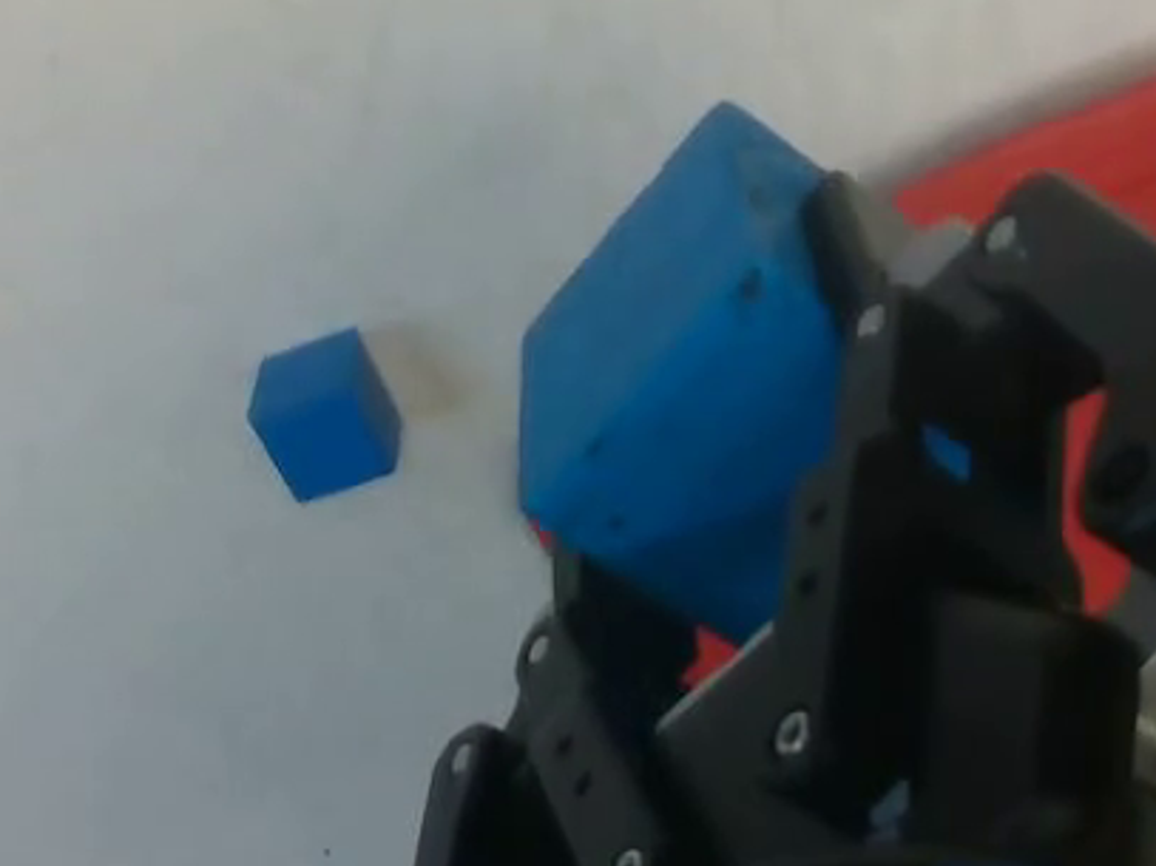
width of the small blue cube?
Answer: Close to 3.5 cm.
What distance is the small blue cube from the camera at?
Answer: It's roughly 43.2 cm from the lens.
